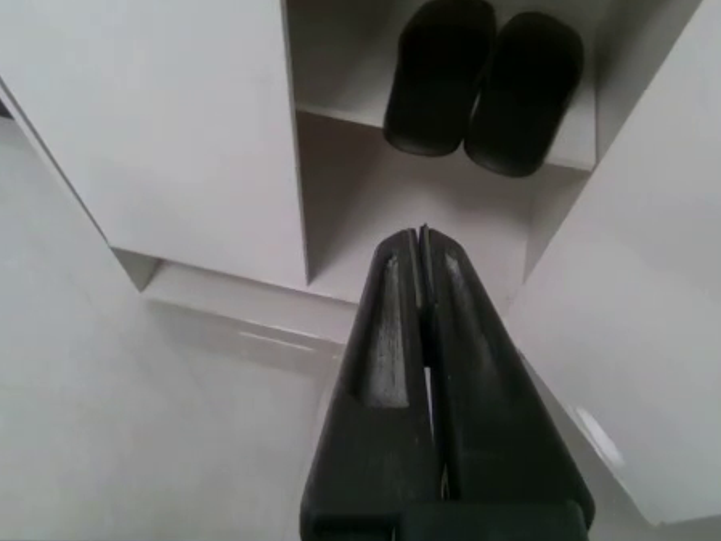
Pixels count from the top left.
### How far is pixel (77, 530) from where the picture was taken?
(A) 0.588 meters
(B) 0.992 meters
(A)

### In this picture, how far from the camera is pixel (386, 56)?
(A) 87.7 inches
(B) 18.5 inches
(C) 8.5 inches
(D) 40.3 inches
(B)

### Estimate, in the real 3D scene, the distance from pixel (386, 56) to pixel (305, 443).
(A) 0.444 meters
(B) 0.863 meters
(A)

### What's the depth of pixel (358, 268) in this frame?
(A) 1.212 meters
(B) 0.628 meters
(B)

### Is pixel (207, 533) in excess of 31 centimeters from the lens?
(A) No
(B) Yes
(B)

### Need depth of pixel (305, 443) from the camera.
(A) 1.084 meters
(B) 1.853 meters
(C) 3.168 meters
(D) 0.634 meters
(D)

